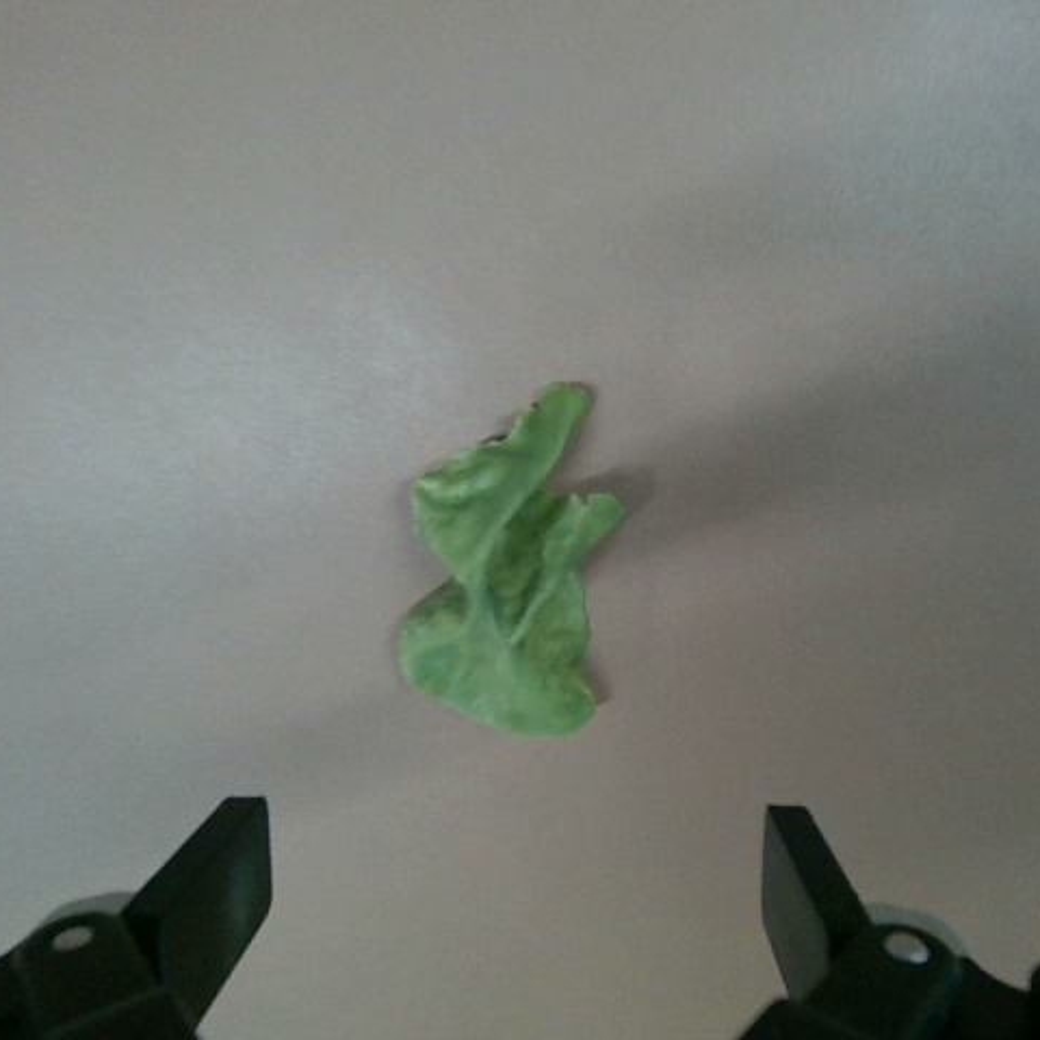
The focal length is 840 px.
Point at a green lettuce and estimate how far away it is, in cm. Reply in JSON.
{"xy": [492, 640], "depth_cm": 27.8}
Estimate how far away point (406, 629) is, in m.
0.30
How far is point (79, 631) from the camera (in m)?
0.31
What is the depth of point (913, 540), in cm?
30.5
